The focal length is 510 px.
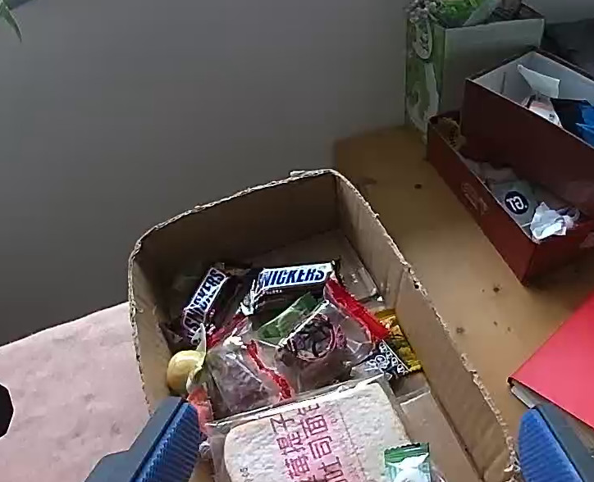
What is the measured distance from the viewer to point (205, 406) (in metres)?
0.30

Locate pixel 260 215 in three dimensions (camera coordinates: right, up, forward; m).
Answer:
(-0.029, 0.020, 0.394)

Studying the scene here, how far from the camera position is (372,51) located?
31.79 inches

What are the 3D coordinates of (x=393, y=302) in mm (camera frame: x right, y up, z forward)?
(68, -44, 351)

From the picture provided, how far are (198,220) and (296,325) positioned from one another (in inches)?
4.29

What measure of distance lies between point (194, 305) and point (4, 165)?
57.1 cm

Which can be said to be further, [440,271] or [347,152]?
[347,152]

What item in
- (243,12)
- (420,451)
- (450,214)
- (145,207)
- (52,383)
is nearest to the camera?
(420,451)

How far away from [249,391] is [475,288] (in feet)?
1.50

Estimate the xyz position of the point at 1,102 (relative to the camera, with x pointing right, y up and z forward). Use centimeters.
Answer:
(-45.1, 21.4, 65.2)

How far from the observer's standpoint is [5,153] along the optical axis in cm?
71.3

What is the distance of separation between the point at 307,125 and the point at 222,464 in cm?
69.6

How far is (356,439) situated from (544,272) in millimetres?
512

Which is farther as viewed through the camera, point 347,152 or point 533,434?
point 347,152

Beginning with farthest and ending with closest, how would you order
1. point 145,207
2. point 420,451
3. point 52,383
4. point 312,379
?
point 145,207, point 52,383, point 312,379, point 420,451

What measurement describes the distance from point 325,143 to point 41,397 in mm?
688

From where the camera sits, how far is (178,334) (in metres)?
0.35

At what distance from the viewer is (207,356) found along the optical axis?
324 mm

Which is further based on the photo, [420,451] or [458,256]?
[458,256]

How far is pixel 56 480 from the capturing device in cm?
30.9

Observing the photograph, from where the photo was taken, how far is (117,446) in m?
0.32

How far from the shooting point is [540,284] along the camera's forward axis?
0.66m

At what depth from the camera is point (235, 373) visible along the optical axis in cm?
31.2
